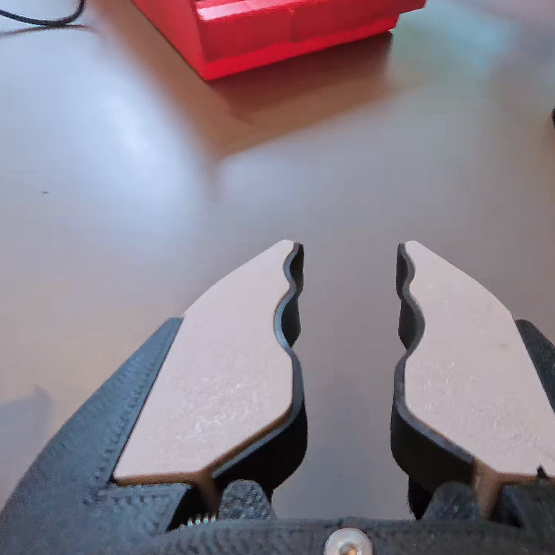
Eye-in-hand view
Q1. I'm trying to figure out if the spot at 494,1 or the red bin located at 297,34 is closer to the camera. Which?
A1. red bin located at 297,34

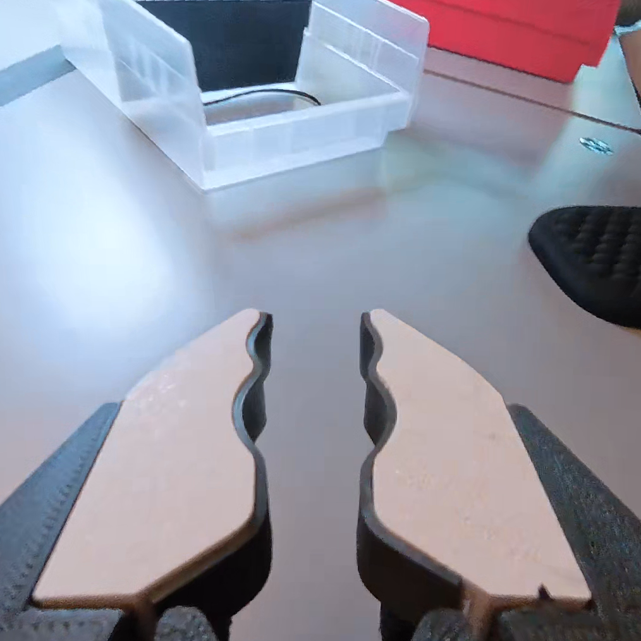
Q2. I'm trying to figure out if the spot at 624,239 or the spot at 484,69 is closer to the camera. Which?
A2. spot at 624,239

